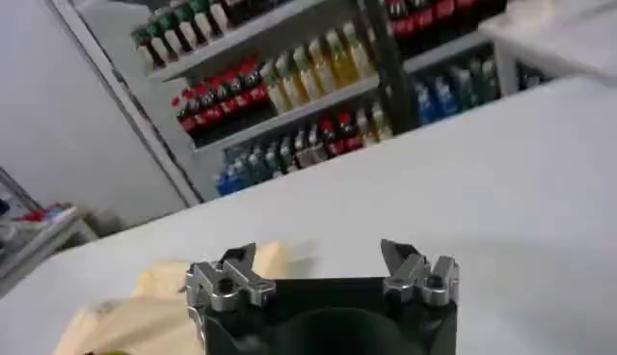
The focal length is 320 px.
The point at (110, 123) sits 211.8 centimetres from the camera.
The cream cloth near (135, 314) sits 40.9 centimetres from the camera.
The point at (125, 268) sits 56.8 centimetres from the camera.
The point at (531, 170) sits 35.1 centimetres from the camera.
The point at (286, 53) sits 133.0 centimetres from the camera.
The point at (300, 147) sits 139.4 centimetres from the camera.
